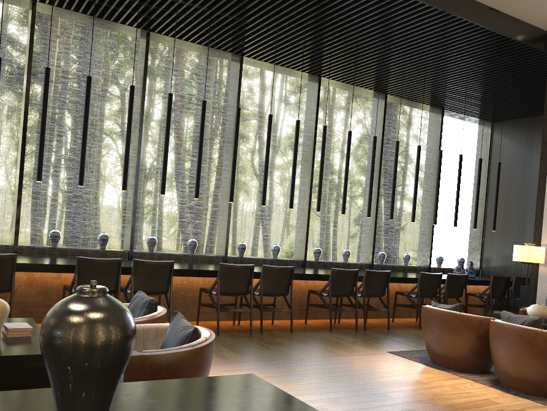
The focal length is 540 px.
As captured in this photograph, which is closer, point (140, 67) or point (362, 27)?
point (362, 27)

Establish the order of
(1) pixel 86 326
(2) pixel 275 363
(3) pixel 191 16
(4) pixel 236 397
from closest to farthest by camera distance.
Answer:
1. (1) pixel 86 326
2. (4) pixel 236 397
3. (2) pixel 275 363
4. (3) pixel 191 16

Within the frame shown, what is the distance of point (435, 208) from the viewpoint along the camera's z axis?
9.17m

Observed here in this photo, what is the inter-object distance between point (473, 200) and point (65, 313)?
1092cm

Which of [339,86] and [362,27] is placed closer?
[362,27]

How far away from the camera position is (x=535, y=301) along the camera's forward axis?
7140mm

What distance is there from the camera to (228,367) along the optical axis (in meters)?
4.74

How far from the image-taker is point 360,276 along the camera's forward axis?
7.88 meters

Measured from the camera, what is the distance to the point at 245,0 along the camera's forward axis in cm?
658

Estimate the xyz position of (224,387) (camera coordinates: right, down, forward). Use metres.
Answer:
(-0.22, 0.81, 2.36)

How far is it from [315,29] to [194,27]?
5.56 feet

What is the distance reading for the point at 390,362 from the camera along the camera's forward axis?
17.9 ft

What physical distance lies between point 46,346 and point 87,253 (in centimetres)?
609

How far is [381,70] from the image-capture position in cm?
878

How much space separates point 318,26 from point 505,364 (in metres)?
4.75

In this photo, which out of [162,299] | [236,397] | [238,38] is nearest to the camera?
[236,397]

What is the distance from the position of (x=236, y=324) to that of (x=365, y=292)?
1817mm

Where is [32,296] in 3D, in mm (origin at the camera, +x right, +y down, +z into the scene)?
(-2667, 1009, 5967)

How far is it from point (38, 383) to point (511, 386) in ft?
13.0

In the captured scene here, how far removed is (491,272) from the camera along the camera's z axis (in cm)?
1126

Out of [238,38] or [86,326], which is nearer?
[86,326]

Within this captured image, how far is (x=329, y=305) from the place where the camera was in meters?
7.05

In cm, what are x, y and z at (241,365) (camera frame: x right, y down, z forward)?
(-30, 145, 486)
